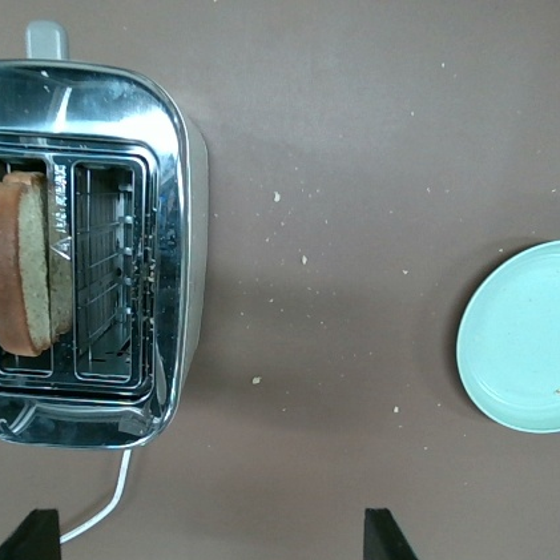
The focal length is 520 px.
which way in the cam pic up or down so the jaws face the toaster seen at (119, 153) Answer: Up
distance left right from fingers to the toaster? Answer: Left 65 mm
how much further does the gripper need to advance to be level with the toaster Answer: 153 mm
